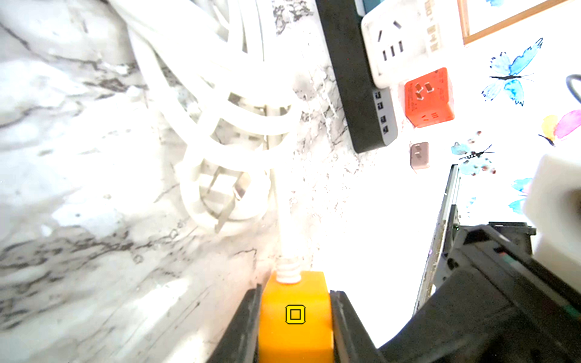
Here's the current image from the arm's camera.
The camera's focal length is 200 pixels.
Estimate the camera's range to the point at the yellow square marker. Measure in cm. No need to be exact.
8

